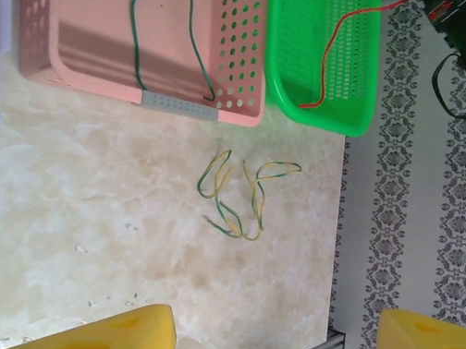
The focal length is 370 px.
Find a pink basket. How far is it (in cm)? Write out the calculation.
Pixel: (78, 45)
Opposite edges: (21, 42), (265, 47)
Size in the image = sqrt((265 - 21)^2 + (47 - 42)^2) = 244 px
Physical size ≈ 21.6 cm
Distance from the camera = focal length * physical size / size in the image = 370 * 21.6 / 244 = 32.8 cm
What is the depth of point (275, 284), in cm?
55.8
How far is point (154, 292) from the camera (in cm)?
38.9
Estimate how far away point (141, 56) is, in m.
0.358
